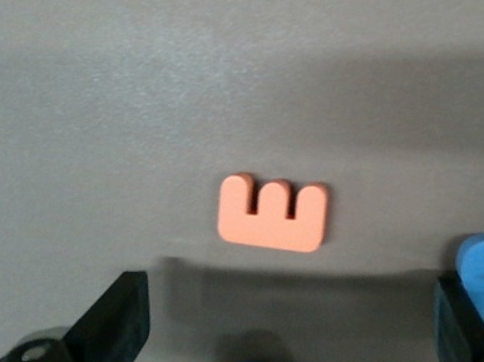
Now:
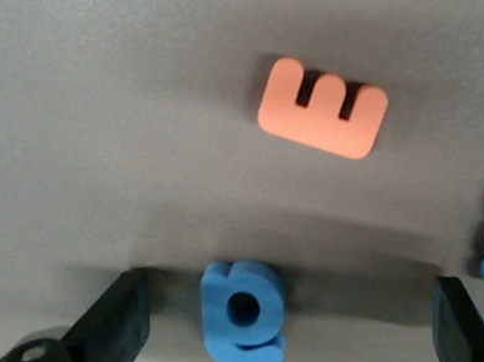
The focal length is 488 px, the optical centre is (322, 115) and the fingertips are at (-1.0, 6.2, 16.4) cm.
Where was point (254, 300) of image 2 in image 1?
out of view
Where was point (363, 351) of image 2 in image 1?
out of view
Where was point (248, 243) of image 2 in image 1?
[239, 345]
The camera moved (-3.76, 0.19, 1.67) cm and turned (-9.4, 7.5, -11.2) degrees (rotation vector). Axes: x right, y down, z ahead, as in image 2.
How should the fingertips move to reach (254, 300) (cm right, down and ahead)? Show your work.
Match in image 1: out of view, so can't triangulate
Depth ≈ 14.7 cm
Right of the camera = (x - centre x) × depth / focal length = (254 - 322) × 14.7 / 488 = -2.0 cm
Down from the camera = (y - centre y) × depth / focal length = (300 - 115) × 14.7 / 488 = 5.6 cm
From the fingertips = (right, down, depth) - fingertips = (-2.0, 5.6, 14.7) - (-1.0, 6.2, 16.4) = (-1.0, -0.6, -1.7) cm
Between the fingers? yes
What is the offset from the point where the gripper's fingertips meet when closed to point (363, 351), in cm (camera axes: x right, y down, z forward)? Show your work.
Match in image 1: out of view, so can't triangulate
Depth ≈ 15.4 cm
Right of the camera = (x - centre x) × depth / focal length = (363 - 322) × 15.4 / 488 = 1.3 cm
Down from the camera = (y - centre y) × depth / focal length = (351 - 115) × 15.4 / 488 = 7.4 cm
From the fingertips = (right, down, depth) - fingertips = (1.3, 7.4, 15.4) - (-1.0, 6.2, 16.4) = (2.3, 1.2, -1.0) cm
Between the fingers? maybe
